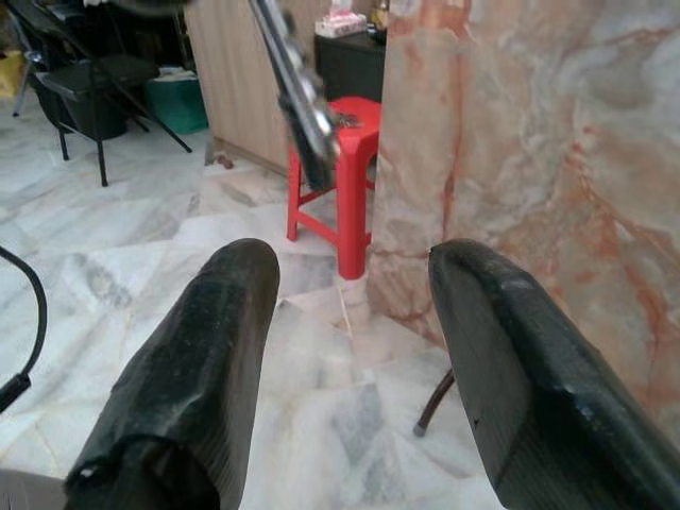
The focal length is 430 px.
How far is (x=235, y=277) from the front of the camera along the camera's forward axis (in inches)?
2.95

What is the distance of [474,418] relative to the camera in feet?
0.26

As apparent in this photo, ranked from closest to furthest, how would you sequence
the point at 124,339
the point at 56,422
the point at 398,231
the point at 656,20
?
the point at 656,20 → the point at 398,231 → the point at 56,422 → the point at 124,339

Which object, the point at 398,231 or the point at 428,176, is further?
the point at 398,231

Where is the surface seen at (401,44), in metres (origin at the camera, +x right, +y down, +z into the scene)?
(0.094, -0.310, 0.638)

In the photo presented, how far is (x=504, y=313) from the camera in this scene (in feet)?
0.22

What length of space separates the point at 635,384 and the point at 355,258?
2.663 ft

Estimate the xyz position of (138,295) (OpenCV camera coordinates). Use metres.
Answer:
(-0.618, 0.144, 1.304)

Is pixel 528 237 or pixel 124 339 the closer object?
pixel 528 237

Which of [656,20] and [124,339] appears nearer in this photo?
[656,20]

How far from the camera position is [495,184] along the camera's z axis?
617mm

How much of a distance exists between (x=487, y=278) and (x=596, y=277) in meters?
0.59

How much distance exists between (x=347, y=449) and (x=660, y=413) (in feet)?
1.86

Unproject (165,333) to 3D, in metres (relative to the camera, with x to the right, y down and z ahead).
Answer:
(-0.026, 0.012, 0.063)

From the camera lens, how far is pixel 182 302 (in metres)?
0.07

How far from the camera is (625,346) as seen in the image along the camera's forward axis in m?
0.57

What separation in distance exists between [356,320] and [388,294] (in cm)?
35.3

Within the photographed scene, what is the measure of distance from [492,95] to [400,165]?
0.650 ft

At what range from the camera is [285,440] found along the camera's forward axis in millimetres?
917

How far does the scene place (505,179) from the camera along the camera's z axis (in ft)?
1.98

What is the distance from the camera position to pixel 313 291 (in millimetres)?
1311

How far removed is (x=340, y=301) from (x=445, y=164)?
69.4 cm

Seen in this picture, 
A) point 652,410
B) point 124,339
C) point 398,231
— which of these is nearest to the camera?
point 652,410
